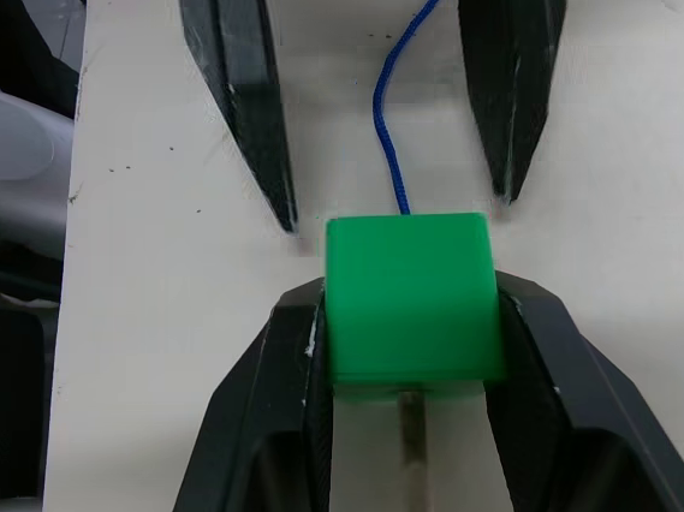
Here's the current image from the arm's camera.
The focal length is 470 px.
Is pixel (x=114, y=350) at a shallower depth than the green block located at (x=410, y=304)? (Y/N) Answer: N
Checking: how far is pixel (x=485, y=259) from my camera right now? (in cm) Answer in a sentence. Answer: The distance between the lens and pixel (x=485, y=259) is 7.8 cm.
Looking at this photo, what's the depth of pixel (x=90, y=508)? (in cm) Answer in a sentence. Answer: The depth of pixel (x=90, y=508) is 9.0 cm.
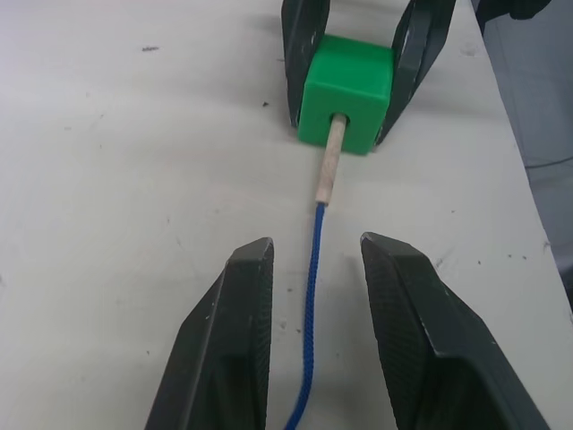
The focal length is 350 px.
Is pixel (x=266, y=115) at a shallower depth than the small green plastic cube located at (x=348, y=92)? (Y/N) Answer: N
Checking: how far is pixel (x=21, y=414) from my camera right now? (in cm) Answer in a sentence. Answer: The distance between the lens and pixel (x=21, y=414) is 8.6 cm.
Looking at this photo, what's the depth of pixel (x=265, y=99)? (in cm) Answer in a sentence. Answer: The depth of pixel (x=265, y=99) is 14.9 cm.
